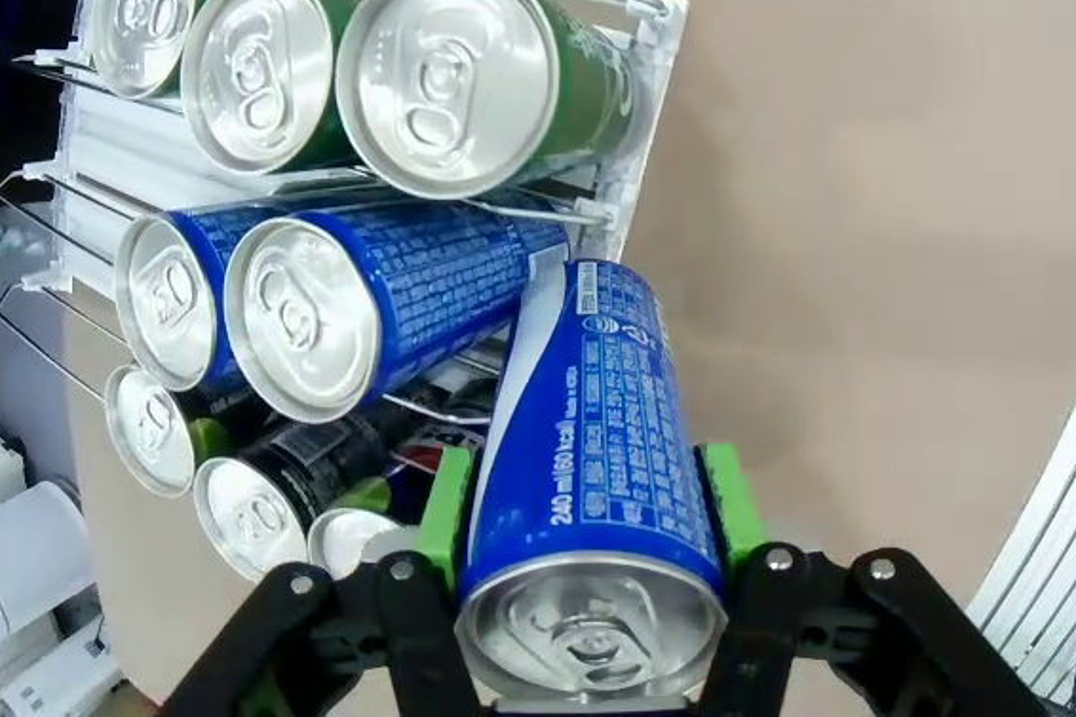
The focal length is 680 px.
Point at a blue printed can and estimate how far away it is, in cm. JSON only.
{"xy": [592, 584], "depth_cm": 10.0}
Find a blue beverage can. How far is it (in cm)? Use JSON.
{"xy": [173, 259], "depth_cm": 15.7}
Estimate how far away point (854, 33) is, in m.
0.247
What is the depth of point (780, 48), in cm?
25.5
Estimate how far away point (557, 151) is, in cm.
16.0
